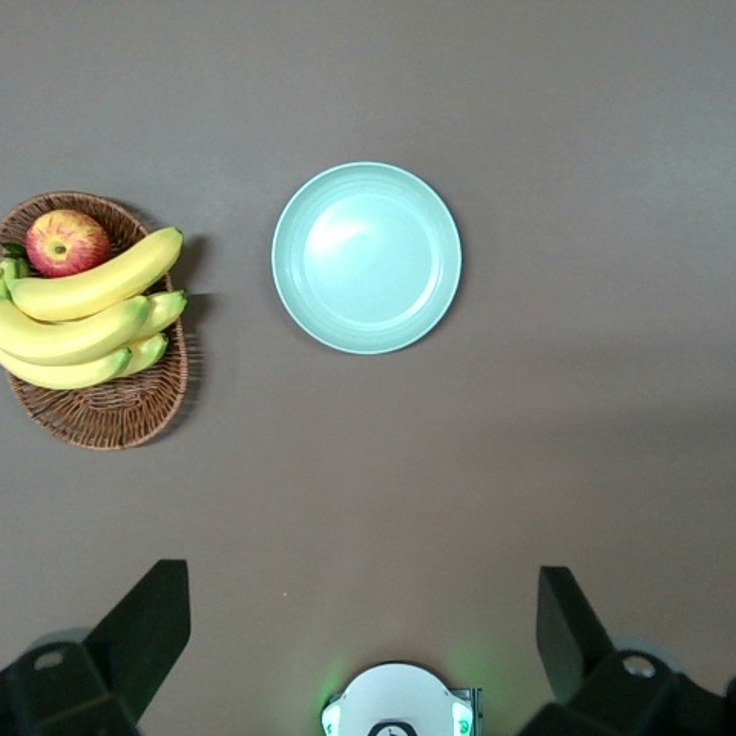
<question>will need to grip the plate near [368, 246], how wide is it
Measure in centimeters. A rough figure will do. Tell me briefly.</question>
<answer>About 20 centimeters across.</answer>
<question>Please estimate how far the plate near [368, 246] lies from the brown wicker basket near [115, 414]. Measure in centimeters. A rough figure will do. Tell me briefly.</question>
<answer>approx 35 centimeters</answer>
